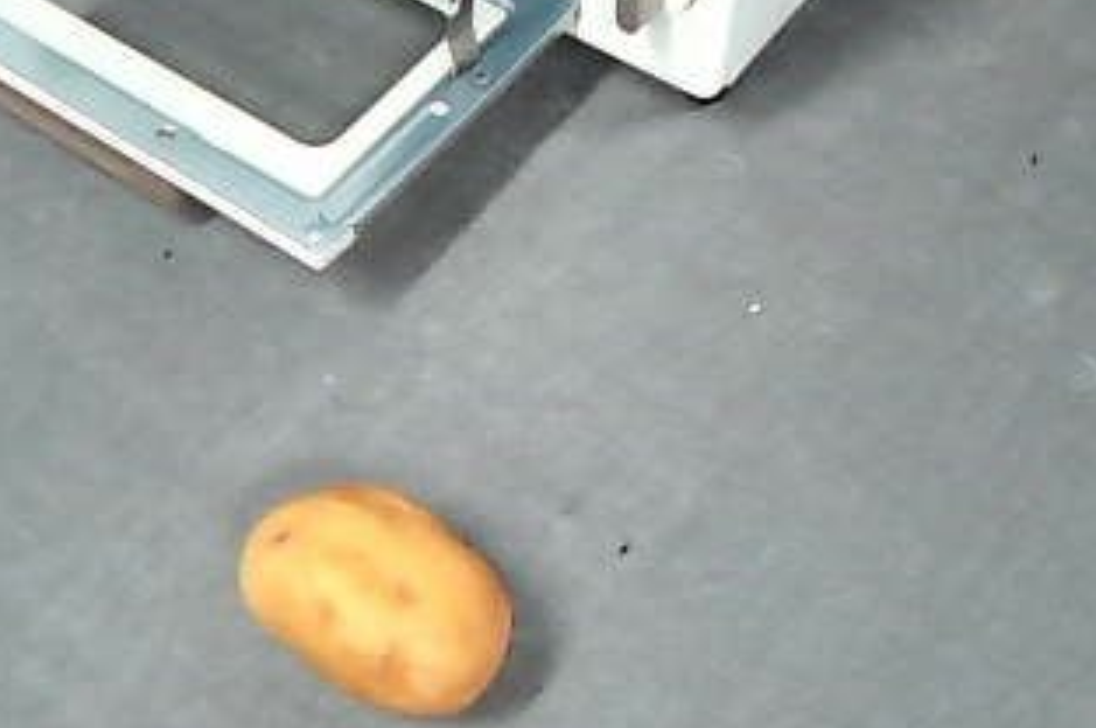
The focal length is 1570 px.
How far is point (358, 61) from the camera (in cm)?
65.6
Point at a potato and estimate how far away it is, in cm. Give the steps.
Position in the image: (362, 582)
Endpoints: (273, 509), (487, 684)
Size in the image = √((487 − 273)² + (684 − 509)²) = 276 px
Physical size ≈ 8.8 cm
Depth = focal length × physical size / size in the image = 1570 × 8.8 / 276 = 50.1 cm
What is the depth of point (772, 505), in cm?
54.7
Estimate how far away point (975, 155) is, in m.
0.619
